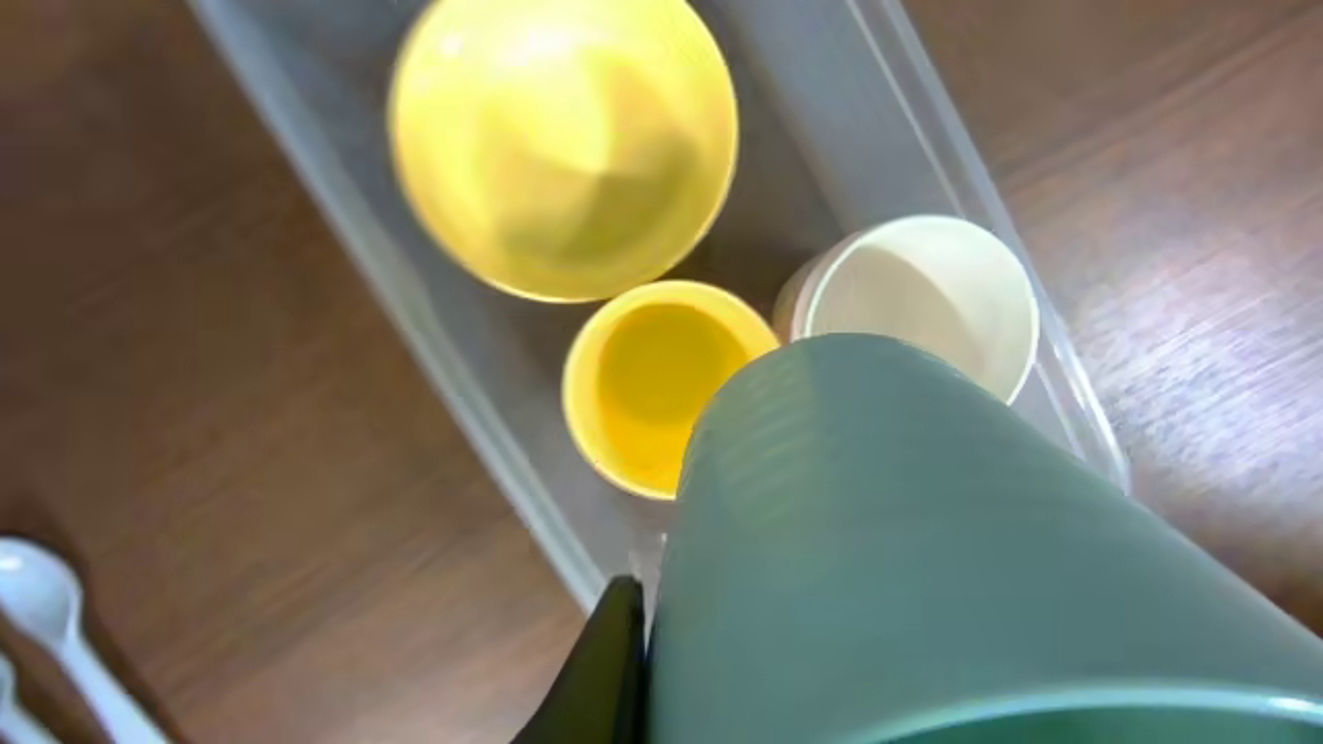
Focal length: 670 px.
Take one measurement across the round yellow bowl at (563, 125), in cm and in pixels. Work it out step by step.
Actual size ≈ 12.0 cm
Edges: (393, 150), (734, 150)
Size in pixels = 734 - 393 = 341 px
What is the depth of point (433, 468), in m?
0.319
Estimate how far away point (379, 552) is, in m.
0.322
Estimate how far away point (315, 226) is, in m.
0.304
